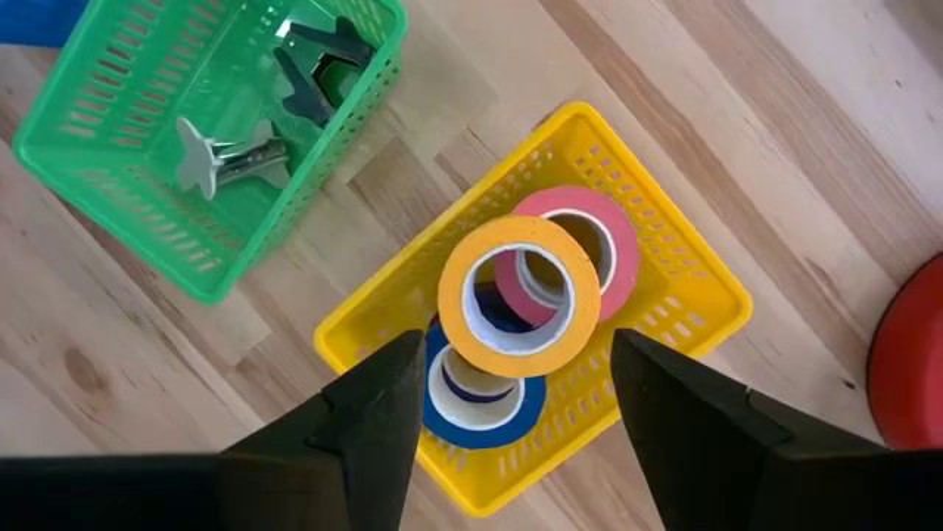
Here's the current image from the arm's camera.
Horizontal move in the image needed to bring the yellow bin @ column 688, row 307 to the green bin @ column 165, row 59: left.
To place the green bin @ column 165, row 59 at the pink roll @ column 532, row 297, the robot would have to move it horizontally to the right in the image.
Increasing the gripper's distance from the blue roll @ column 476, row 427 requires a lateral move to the right.
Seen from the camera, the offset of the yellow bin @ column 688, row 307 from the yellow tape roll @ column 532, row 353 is 7.6 centimetres to the right, 1.4 centimetres up and 3.9 centimetres forward.
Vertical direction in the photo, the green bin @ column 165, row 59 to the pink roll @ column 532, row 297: down.
